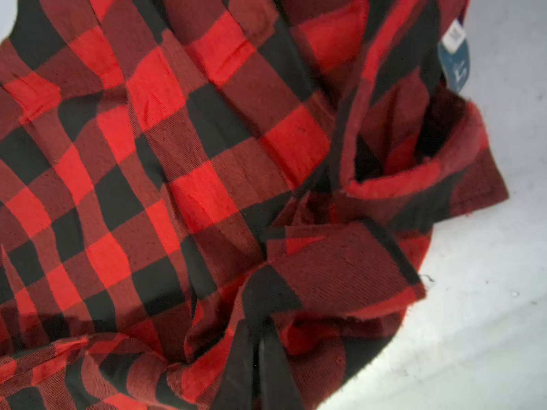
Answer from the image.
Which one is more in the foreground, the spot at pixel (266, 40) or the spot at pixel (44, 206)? the spot at pixel (266, 40)
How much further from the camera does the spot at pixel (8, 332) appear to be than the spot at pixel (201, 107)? 11.6 centimeters
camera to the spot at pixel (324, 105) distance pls 13.0 centimeters
